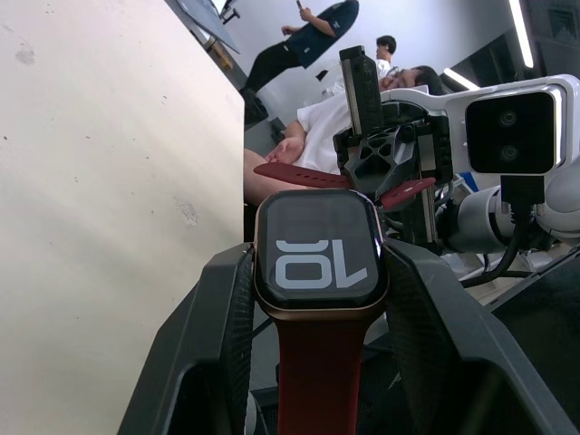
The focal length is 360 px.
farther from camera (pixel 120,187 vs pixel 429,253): pixel 120,187
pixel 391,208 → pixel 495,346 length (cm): 8.1
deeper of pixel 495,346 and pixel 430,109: pixel 430,109
